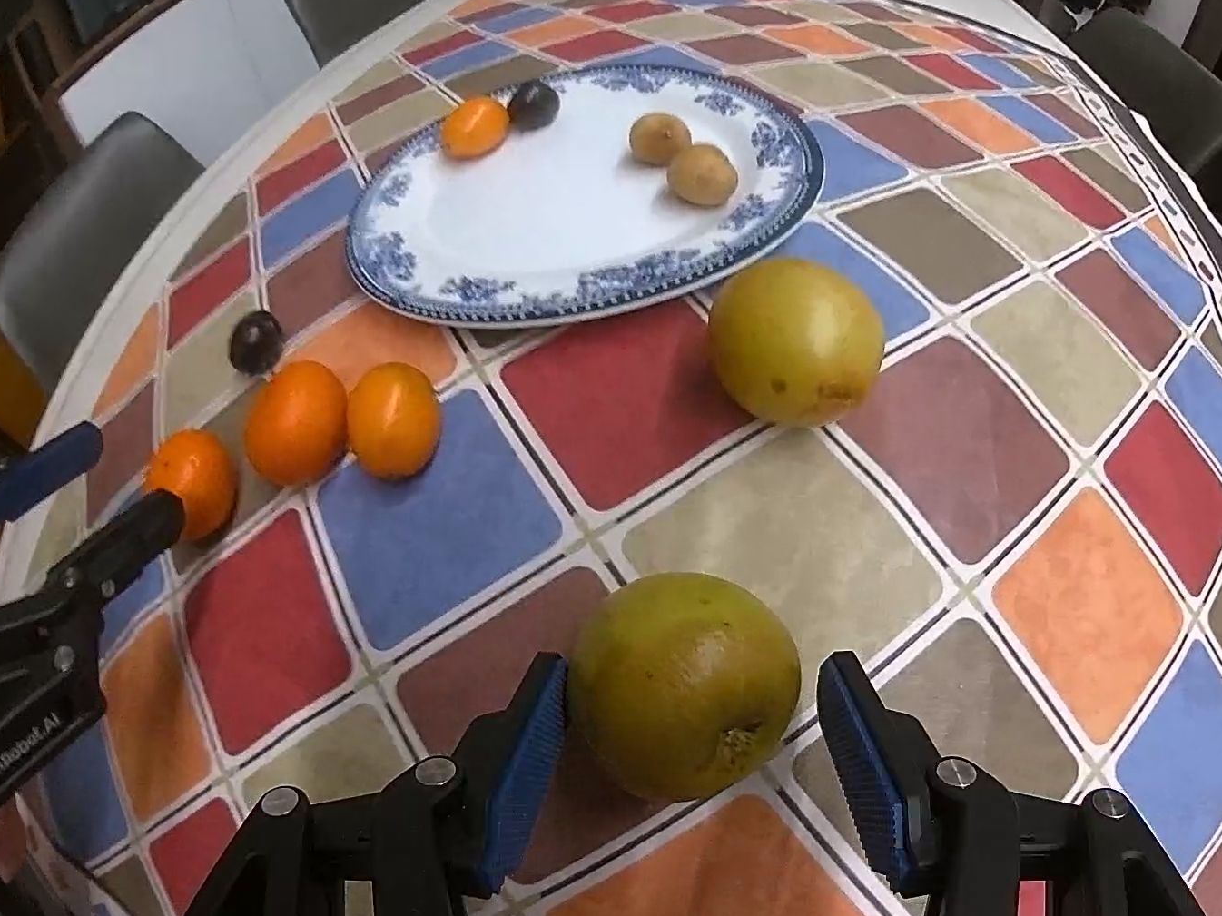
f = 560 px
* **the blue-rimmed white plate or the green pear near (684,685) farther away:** The blue-rimmed white plate.
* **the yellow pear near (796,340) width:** 4.7 cm.
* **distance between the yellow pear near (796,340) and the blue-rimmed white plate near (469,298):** 11.7 cm.
